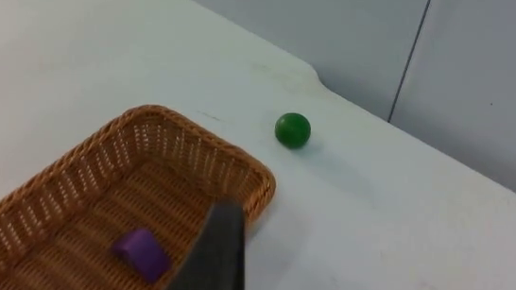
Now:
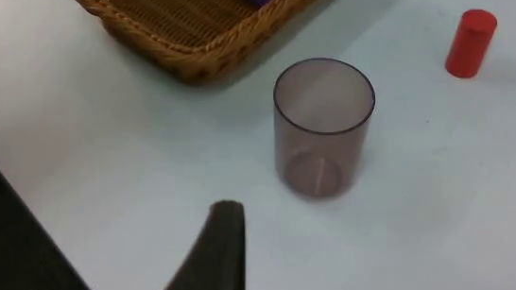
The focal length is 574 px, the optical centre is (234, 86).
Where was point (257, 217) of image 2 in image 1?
out of view
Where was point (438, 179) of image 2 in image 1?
out of view
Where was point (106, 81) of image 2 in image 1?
out of view
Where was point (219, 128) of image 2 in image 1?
out of view
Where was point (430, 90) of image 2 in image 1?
out of view
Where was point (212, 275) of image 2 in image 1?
on the gripper
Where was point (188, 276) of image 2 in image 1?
on the gripper
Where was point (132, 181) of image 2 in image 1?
out of view
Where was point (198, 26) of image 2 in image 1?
out of view
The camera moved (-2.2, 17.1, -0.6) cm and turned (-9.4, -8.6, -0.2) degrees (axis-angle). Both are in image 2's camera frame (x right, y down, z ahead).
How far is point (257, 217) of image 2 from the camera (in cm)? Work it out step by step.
Match in image 1: out of view, so can't triangulate
Estimated depth ≈ 43.3 cm
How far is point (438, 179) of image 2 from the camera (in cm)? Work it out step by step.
Match in image 1: out of view, so can't triangulate
Estimated depth ≈ 45.2 cm
